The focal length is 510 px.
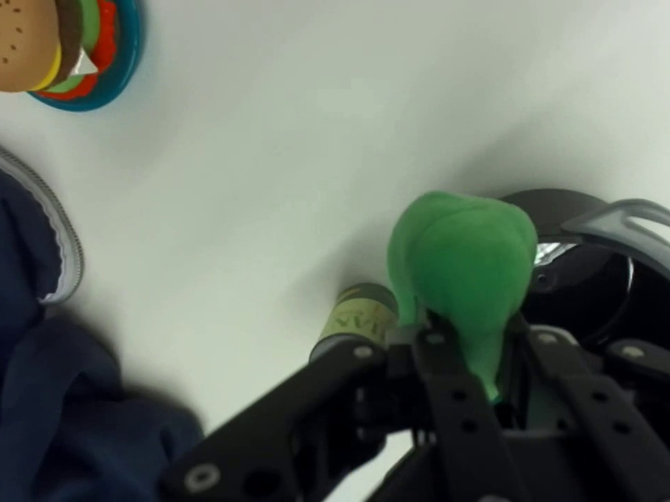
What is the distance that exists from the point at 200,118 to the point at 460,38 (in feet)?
0.49

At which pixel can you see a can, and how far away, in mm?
(362, 317), 272 mm

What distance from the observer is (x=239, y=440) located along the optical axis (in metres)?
0.09

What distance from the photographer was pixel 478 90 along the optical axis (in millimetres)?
256

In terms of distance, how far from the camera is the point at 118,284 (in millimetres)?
354

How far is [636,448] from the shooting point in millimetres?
80

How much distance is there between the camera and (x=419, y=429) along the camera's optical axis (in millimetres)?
113

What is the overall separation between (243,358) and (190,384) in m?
0.05

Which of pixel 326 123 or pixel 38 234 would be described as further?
pixel 38 234

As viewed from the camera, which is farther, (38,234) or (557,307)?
(38,234)

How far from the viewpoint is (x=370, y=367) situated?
114mm

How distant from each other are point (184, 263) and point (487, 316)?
23.7 cm

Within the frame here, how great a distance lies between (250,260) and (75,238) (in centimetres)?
12.0

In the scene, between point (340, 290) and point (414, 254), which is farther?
point (340, 290)

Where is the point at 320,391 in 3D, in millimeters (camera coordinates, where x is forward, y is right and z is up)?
(106, -3, -29)

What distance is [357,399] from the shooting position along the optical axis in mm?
112

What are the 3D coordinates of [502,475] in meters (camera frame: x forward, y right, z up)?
(0.074, 0.025, -0.033)

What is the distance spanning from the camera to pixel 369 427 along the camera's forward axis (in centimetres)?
12.1
